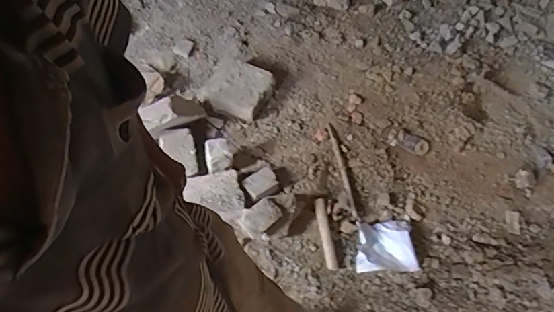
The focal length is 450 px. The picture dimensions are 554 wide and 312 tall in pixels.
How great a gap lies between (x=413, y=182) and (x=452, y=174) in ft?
0.417

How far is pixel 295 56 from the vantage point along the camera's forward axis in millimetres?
1723

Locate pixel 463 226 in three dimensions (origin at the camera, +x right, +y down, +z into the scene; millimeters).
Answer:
(589, 222, 1411)

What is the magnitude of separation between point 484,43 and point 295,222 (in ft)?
3.568

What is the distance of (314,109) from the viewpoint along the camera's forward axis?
1632 mm

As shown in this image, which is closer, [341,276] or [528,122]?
[341,276]

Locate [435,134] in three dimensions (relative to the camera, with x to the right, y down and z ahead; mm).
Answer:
(557, -74, 1572)

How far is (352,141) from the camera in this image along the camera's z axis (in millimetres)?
1541

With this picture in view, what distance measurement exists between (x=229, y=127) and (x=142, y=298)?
1.228 metres

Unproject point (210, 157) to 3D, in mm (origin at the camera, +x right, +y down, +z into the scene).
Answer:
(-211, 5, 1409)

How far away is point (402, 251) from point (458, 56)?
2.845 ft

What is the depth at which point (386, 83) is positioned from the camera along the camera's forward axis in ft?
5.537

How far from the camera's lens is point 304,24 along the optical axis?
1.802 m

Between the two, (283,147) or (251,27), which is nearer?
(283,147)

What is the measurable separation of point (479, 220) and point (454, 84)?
55.3cm

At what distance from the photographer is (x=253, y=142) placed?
154.0 centimetres

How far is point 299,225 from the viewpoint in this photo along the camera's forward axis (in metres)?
1.379

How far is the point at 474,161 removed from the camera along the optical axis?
1.495m

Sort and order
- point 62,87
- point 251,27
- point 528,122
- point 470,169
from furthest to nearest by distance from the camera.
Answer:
1. point 251,27
2. point 528,122
3. point 470,169
4. point 62,87

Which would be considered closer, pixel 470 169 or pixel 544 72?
pixel 470 169

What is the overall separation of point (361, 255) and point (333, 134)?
43.6 cm

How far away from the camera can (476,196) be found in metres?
1.447

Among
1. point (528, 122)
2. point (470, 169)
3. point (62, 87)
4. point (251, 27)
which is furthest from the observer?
point (251, 27)
